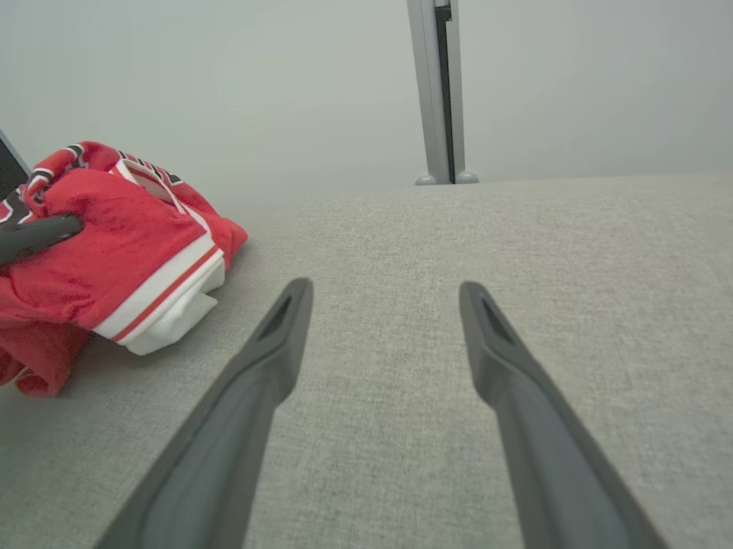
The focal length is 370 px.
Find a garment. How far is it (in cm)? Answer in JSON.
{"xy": [119, 283], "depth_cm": 18.3}
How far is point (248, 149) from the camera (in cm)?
69.1
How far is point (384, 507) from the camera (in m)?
0.136
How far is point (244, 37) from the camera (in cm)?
57.6
